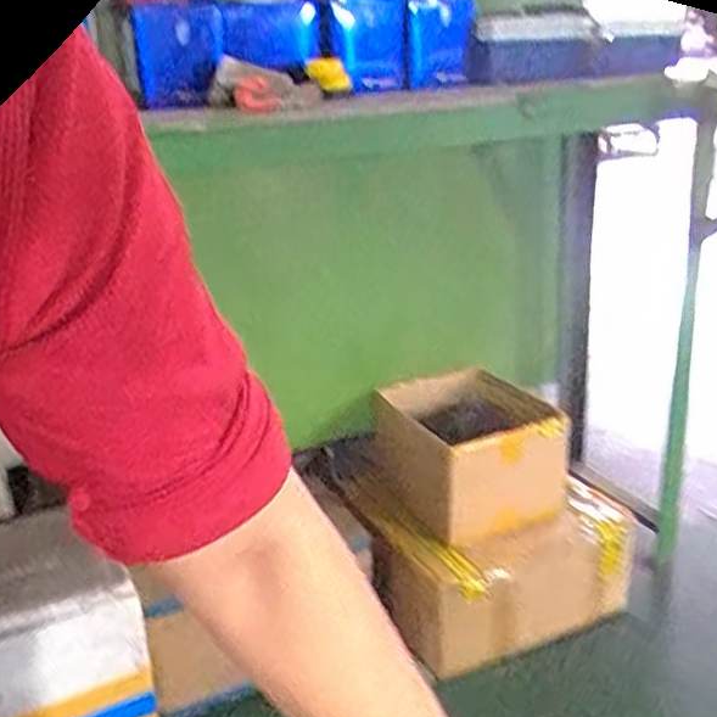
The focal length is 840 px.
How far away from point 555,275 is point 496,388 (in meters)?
0.25

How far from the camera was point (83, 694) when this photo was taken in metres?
1.29

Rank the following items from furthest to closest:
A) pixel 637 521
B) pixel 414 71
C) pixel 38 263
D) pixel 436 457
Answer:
pixel 637 521 → pixel 436 457 → pixel 414 71 → pixel 38 263

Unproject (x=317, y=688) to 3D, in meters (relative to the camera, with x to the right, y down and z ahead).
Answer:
(-0.019, 0.150, 0.383)

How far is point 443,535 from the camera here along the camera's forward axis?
5.162 ft

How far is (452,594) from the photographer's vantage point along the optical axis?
1476 millimetres

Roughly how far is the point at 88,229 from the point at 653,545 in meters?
1.76

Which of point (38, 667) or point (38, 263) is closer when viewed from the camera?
point (38, 263)

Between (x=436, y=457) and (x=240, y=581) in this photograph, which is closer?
(x=240, y=581)

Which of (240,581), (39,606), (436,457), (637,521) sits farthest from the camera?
(637,521)

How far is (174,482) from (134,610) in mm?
1079

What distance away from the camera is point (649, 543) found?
179.2cm

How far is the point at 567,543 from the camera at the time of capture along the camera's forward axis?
153.0cm

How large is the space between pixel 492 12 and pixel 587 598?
3.347 feet

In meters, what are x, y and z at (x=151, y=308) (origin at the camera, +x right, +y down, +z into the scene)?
(-0.065, -0.016, 0.268)

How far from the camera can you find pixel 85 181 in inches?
8.79

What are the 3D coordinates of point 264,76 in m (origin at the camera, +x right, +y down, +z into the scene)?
(-0.130, -0.390, 1.171)

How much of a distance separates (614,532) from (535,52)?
0.87 metres

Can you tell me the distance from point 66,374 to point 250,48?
3.402 feet

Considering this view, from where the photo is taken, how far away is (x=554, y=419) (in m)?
1.53

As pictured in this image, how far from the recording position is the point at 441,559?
1517 millimetres

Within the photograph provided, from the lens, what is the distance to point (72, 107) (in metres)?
0.21

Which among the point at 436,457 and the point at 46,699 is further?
the point at 436,457
